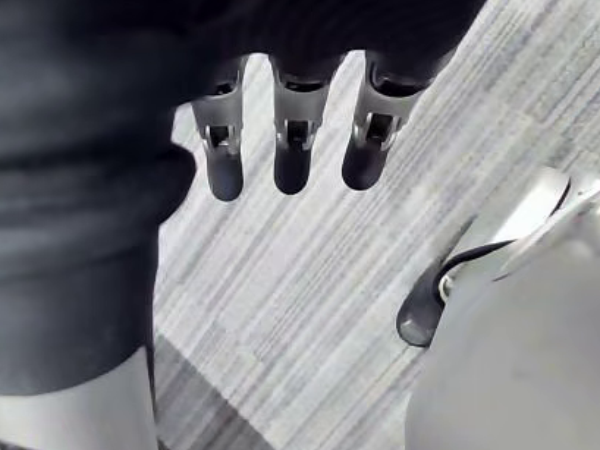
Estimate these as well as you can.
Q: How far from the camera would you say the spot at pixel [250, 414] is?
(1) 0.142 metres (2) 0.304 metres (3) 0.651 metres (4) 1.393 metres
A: (3)
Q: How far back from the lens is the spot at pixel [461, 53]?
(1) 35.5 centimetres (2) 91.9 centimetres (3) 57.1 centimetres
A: (3)
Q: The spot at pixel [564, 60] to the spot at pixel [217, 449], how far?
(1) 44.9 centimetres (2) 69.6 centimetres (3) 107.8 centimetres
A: (2)
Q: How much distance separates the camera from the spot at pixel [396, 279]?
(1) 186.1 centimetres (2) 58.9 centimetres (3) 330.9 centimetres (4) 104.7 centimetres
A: (2)
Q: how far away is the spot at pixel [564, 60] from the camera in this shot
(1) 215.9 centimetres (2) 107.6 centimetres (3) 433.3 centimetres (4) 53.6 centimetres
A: (4)
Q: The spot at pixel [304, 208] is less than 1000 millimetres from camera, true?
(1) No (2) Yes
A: (2)
